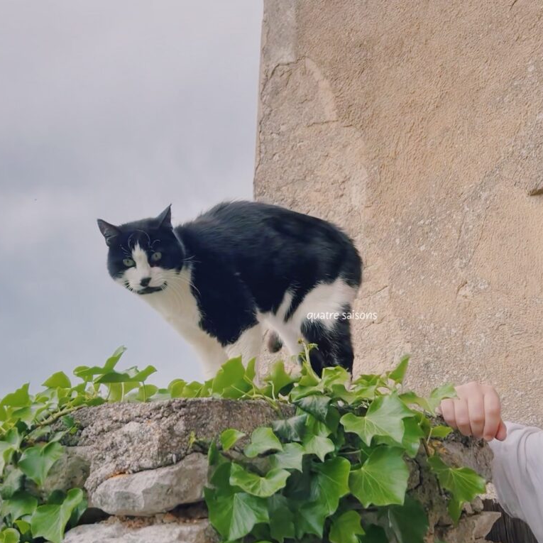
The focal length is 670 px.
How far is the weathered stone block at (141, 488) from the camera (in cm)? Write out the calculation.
Endpoints: (89, 505), (207, 470)
Physical span ≈ 11.0 cm
Apparent span = √((207 - 89)² + (505 - 470)²) = 123 px
Depth = focal length × physical span / apparent span = 670 × 11.0 / 123 = 59.9 cm
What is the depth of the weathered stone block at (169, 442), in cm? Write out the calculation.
Endpoints: (85, 482), (292, 407)
Physical span ≈ 20.7 cm
Apparent span = √((292 - 85)² + (482 - 407)²) = 220 px
Depth = focal length × physical span / apparent span = 670 × 20.7 / 220 = 63.0 cm
